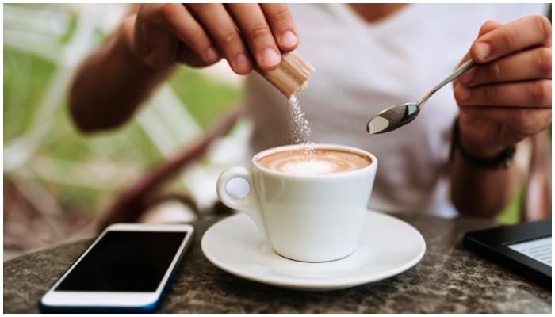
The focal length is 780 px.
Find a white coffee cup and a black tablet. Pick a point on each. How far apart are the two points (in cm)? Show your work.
White coffee cup: pixel (306, 201), depth ~ 51.3 cm
Black tablet: pixel (517, 248), depth ~ 55.9 cm
Offset across the image ~ 15.8 cm
Depth offset = 55.9 - 51.3 = 4.6 cm
Total distance = sqrt(offset across the image**2 + depth offset**2) = sqrt(15.8**2 + 4.6**2) = 16.5 cm
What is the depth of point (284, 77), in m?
0.546
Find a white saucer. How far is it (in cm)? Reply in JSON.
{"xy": [344, 273], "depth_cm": 50.6}
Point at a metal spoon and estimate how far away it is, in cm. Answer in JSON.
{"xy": [408, 108], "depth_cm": 56.6}
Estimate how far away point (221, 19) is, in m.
0.551
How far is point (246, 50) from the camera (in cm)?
55.7
